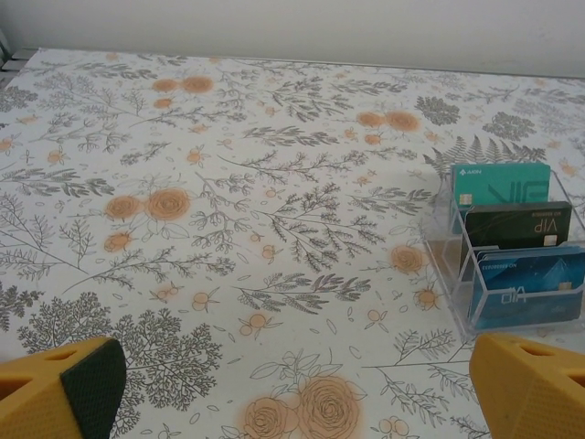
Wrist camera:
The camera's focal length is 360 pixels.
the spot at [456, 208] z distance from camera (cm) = 28
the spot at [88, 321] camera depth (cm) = 26
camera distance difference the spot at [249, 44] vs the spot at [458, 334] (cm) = 28
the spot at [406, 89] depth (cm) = 49
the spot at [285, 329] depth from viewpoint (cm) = 27
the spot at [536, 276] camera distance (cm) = 27
